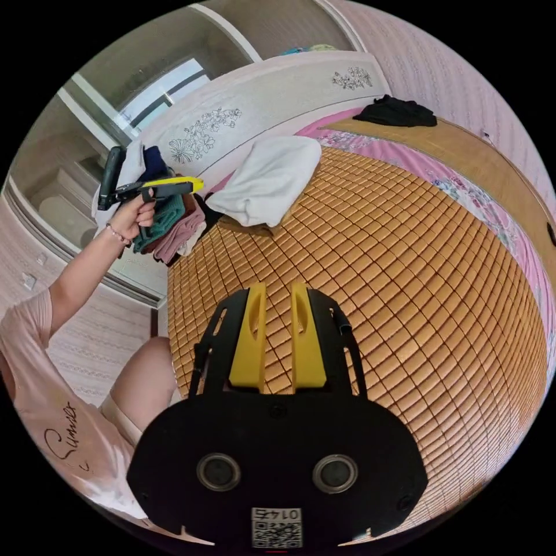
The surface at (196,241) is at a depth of 365 mm.
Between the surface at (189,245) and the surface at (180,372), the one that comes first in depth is the surface at (180,372).
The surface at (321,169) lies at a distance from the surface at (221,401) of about 439 mm.
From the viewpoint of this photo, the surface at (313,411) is 43 mm away.
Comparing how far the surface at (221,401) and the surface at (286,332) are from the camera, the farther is the surface at (286,332).
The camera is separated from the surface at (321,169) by 328 mm.
